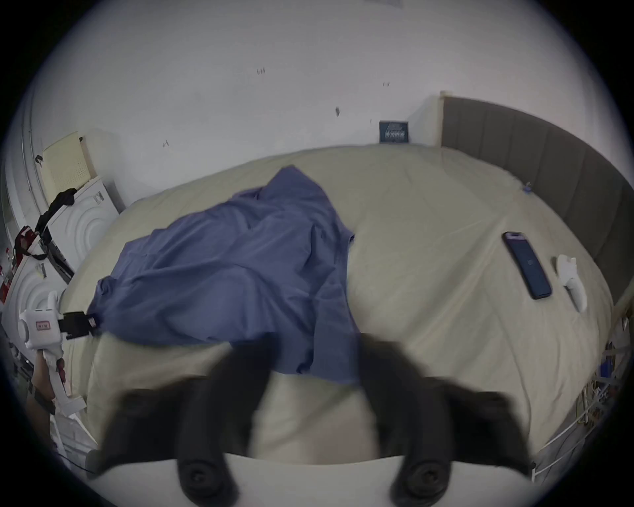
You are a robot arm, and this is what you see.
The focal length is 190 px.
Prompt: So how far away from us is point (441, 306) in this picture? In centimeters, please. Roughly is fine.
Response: I'd estimate 19 centimeters.

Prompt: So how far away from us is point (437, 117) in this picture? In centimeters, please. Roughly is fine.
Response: I'd estimate 74 centimeters.

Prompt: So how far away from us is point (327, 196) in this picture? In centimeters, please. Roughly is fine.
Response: I'd estimate 39 centimeters.

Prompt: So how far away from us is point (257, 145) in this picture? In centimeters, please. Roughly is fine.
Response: I'd estimate 84 centimeters.

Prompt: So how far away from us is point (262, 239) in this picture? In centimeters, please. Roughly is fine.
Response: I'd estimate 29 centimeters.

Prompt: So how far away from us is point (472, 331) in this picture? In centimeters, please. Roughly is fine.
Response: I'd estimate 16 centimeters.

